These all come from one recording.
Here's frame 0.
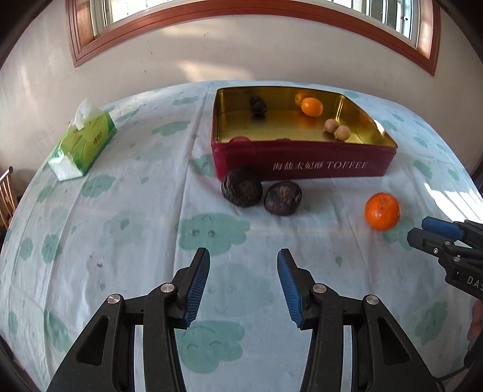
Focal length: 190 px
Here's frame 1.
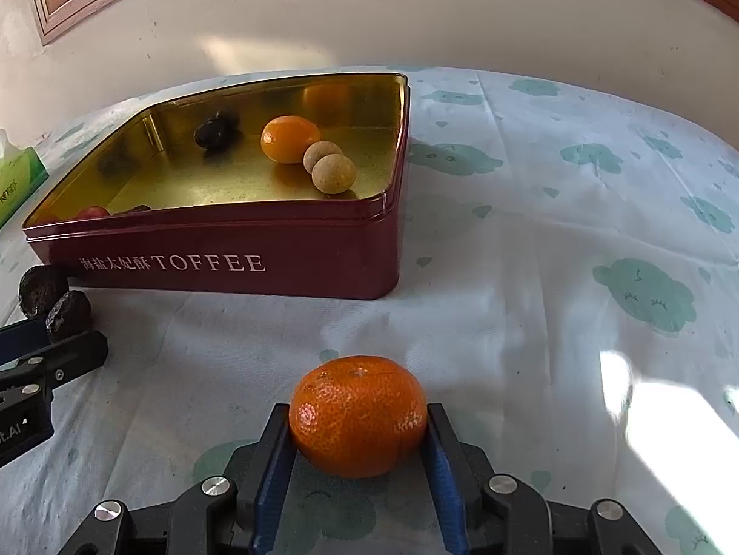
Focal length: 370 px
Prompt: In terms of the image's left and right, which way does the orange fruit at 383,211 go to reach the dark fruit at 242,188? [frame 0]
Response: left

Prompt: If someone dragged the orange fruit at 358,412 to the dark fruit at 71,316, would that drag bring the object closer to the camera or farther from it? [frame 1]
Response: farther

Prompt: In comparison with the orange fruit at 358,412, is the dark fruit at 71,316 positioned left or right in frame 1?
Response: left

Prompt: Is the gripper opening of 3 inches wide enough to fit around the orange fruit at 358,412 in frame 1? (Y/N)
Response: Y

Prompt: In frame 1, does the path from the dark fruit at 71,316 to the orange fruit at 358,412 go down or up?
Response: down

